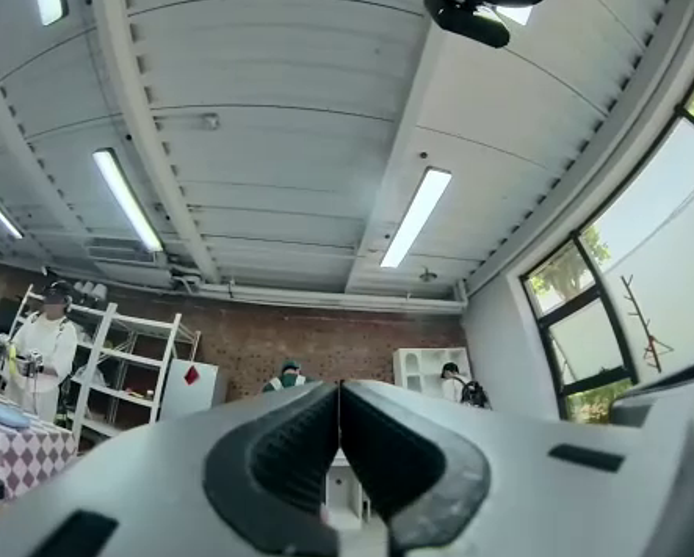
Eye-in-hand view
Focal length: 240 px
Which has more distance from the camera: the spot at (262, 141) or the spot at (312, 58)?
=> The spot at (262, 141), it's more distant.
Which has more distance from the camera: the spot at (176, 275) or the spot at (182, 393)?
=> The spot at (176, 275), it's more distant.
Which has more distance from the camera: the spot at (179, 361) or the spot at (406, 347)?
=> The spot at (406, 347), it's more distant.
At what distance from the camera does the spot at (412, 302) appear? (in metres) A rough figure will do.
=> The depth is 3.3 meters.
Measure how far the spot at (262, 141) and the spot at (179, 361) are from each other. (in metres) A rough figure will do.
=> Roughly 2.4 meters.
